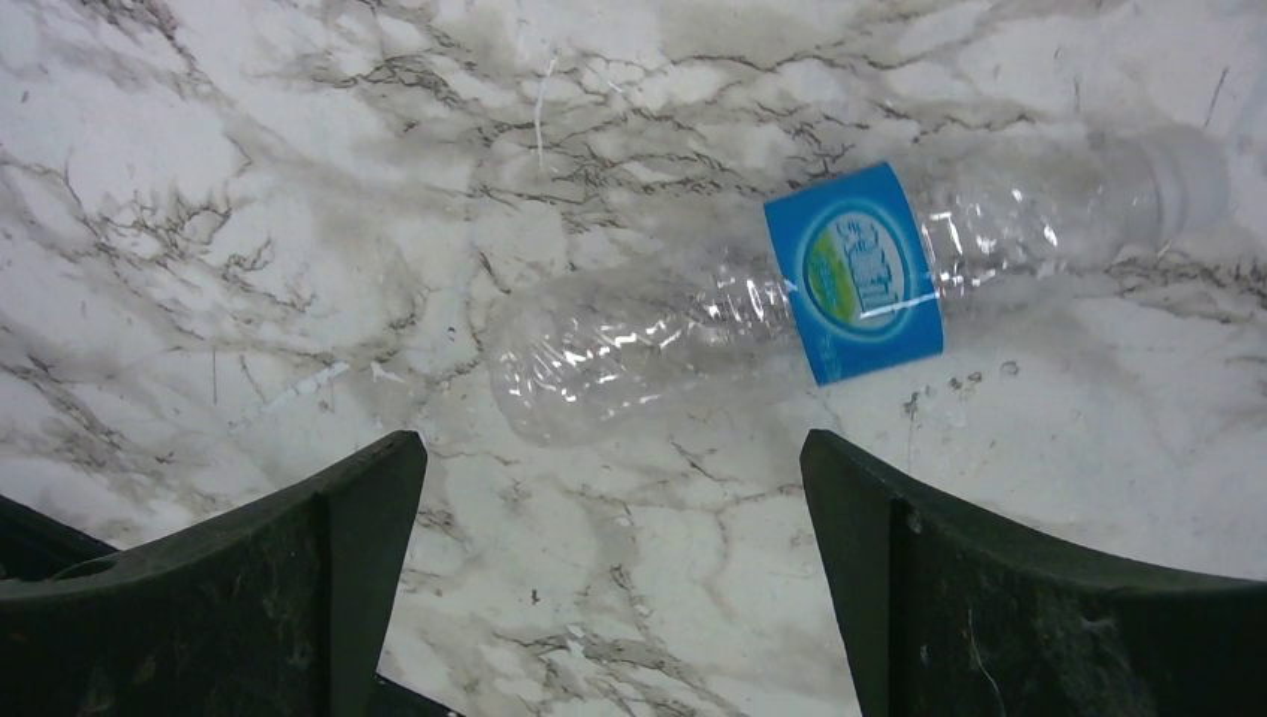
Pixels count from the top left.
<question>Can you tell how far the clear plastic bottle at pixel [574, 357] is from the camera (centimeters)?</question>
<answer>approx. 27.6 centimeters</answer>
